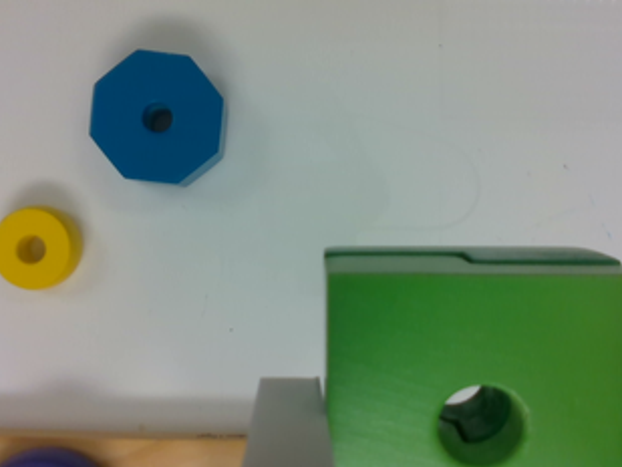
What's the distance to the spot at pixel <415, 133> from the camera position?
Around 369 millimetres.
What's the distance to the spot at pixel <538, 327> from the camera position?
Around 107 millimetres.
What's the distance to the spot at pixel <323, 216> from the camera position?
Around 368 millimetres.
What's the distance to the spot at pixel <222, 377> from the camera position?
Around 367 millimetres.
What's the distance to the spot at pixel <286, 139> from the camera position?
Around 366 millimetres.
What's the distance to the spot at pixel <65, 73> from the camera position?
Around 362 millimetres.
